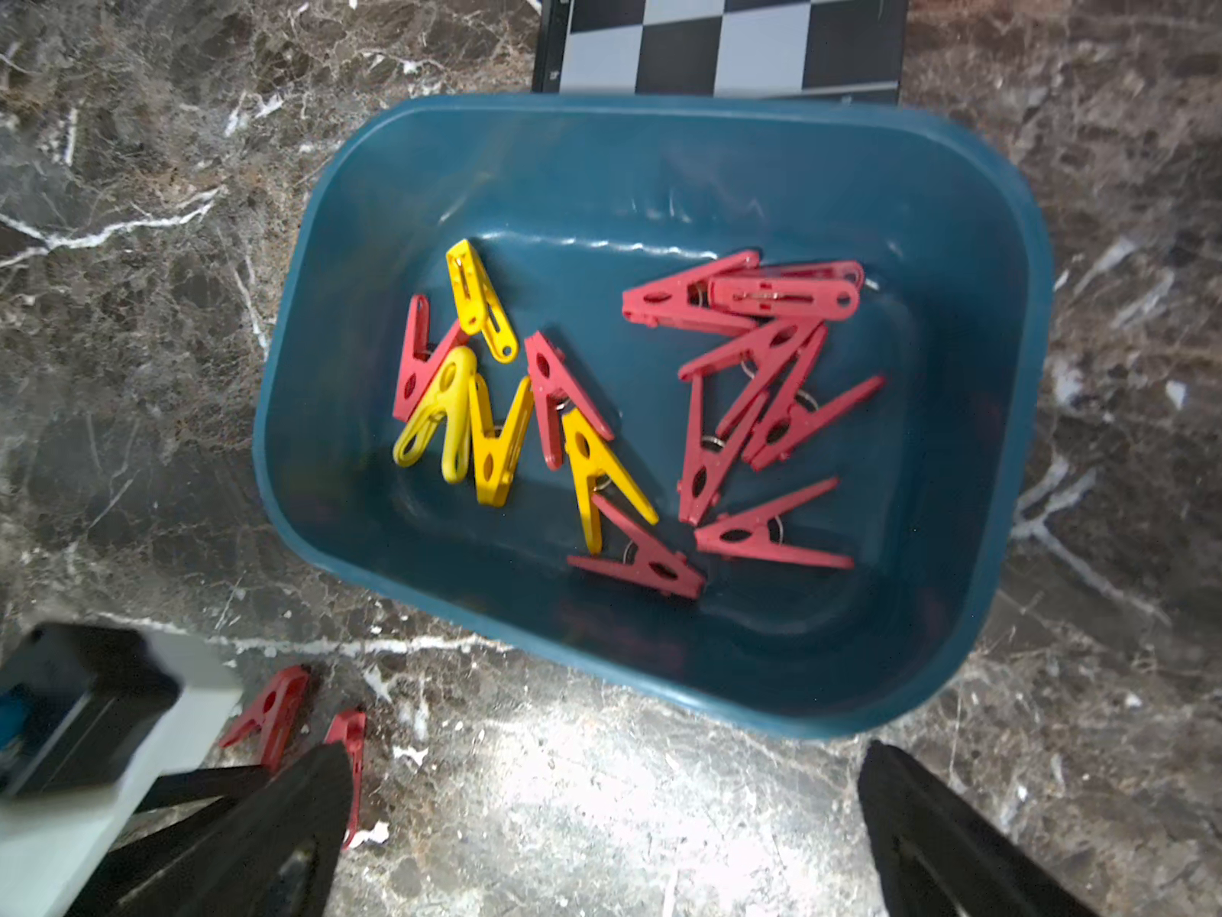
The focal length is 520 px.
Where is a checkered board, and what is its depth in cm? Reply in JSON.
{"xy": [754, 49], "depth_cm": 19.5}
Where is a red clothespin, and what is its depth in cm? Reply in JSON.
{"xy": [734, 536], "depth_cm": 19.9}
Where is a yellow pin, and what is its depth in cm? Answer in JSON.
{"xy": [449, 396], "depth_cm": 23.0}
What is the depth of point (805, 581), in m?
0.195
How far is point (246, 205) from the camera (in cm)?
30.0
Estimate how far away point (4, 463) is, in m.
0.342
